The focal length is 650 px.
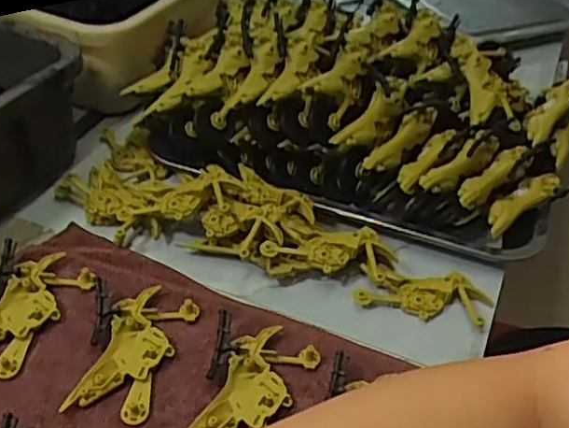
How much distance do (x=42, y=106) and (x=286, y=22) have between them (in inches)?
9.68

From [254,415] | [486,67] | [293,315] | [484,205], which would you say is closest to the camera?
[254,415]

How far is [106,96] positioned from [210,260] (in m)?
0.216

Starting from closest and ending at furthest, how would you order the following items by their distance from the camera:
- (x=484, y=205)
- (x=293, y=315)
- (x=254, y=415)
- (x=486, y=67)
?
(x=254, y=415) < (x=293, y=315) < (x=484, y=205) < (x=486, y=67)

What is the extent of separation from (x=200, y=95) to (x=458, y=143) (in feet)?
0.706

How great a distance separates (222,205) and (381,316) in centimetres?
14.1

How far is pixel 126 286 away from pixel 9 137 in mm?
154

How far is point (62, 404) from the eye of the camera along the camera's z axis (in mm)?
377

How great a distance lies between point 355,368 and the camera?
41.0cm

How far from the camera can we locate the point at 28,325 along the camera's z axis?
0.419 metres

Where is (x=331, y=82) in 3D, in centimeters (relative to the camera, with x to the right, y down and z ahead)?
(3.8, -10.5, 52.3)

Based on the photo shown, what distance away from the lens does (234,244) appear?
501mm

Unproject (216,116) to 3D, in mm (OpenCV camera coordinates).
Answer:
(-55, -79, 526)

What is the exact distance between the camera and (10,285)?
0.442m

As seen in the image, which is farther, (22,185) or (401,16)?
(401,16)

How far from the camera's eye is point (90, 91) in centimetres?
61.0

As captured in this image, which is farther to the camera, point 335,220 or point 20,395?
point 335,220

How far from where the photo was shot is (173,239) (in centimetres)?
51.0

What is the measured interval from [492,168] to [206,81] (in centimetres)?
24.5

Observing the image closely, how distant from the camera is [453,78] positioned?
1.899ft

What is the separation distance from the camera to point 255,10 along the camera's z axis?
62.1cm

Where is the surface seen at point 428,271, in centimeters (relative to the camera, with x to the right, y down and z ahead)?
(11.4, 4.6, 51.4)
